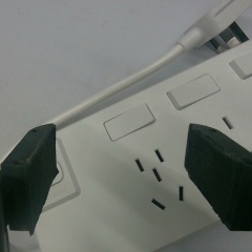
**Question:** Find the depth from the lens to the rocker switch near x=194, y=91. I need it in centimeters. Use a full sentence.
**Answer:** The distance from the camera to the rocker switch near x=194, y=91 is 14.0cm.

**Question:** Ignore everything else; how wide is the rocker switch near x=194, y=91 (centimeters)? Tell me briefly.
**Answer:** The true width of the rocker switch near x=194, y=91 is 1.3cm.

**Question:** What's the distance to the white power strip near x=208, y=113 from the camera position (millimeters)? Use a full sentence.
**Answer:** The white power strip near x=208, y=113 is at a depth of 136mm.

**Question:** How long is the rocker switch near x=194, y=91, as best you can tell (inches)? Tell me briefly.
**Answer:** The estimated length of the rocker switch near x=194, y=91 is 1.2in.

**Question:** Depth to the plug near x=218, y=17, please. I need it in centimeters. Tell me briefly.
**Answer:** The plug near x=218, y=17 lies at roughly 14.6cm from the camera.

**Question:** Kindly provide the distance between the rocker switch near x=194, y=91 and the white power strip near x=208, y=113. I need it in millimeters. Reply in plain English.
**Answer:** Straight-line distance, the rocker switch near x=194, y=91 to the white power strip near x=208, y=113: 16mm.

